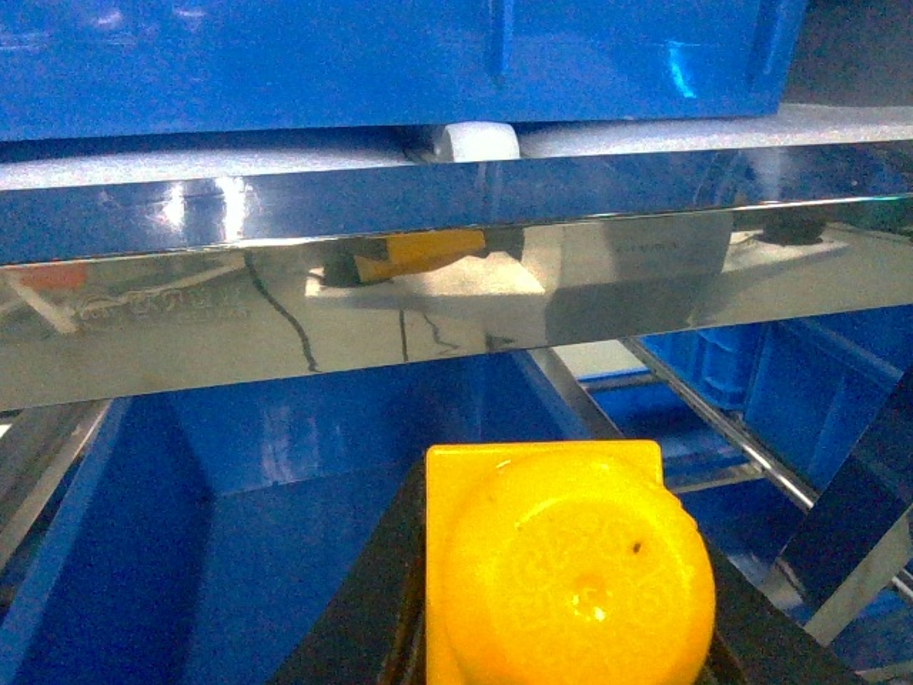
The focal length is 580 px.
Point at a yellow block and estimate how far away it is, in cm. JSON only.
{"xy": [567, 562], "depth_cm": 6.2}
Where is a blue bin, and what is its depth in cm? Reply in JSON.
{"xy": [357, 57], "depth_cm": 17.4}
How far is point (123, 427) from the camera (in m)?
0.45
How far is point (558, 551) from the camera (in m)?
0.06
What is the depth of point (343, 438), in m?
0.62
